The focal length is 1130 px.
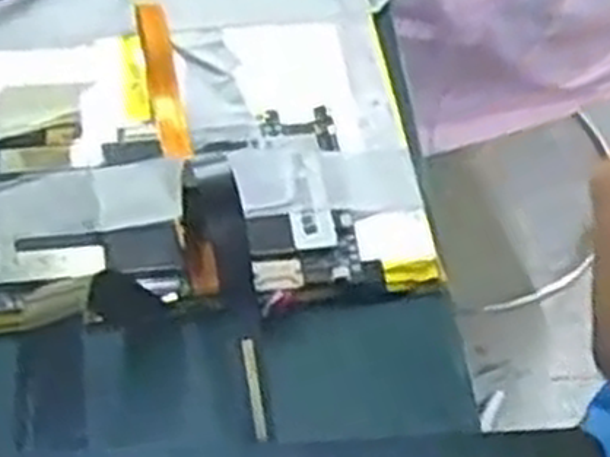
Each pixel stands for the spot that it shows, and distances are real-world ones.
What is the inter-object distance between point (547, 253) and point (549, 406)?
0.21m

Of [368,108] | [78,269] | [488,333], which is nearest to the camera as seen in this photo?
[78,269]

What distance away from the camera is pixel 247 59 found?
0.31 metres

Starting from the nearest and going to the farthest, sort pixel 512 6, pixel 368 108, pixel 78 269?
pixel 78 269 → pixel 368 108 → pixel 512 6

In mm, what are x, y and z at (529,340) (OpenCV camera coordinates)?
(224, 112, 1137)

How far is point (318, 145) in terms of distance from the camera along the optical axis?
29.3cm

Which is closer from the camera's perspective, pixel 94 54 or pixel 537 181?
pixel 94 54

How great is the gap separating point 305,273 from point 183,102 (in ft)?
0.21

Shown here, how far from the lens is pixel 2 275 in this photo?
263 mm

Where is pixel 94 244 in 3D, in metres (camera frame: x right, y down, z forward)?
(-0.050, 0.004, 0.269)

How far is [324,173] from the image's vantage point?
0.28 metres

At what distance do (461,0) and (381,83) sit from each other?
0.42 meters

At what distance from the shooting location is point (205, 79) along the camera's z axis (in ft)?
1.01

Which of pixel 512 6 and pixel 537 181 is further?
pixel 537 181

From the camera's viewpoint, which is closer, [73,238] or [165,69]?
[73,238]

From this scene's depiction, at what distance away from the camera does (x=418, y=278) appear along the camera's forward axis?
27.2 cm

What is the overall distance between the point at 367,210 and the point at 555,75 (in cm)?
61.5

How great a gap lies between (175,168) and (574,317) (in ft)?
3.05

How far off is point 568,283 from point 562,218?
0.295 ft

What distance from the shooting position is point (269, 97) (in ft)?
0.99

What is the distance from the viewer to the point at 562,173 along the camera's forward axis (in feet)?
4.00

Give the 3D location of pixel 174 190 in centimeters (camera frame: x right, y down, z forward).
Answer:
(-3.2, -0.9, 27.7)

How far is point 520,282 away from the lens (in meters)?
1.25
